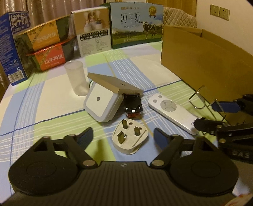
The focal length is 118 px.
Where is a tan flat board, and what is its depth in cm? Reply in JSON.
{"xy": [114, 84], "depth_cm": 20.0}
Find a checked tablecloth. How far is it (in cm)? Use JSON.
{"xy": [47, 98], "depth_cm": 25.7}
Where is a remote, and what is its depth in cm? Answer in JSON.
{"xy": [172, 112], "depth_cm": 20.0}
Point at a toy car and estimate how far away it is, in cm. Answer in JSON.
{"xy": [132, 106], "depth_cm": 20.6}
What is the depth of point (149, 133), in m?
0.19
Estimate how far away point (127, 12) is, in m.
0.37
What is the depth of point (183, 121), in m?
0.18
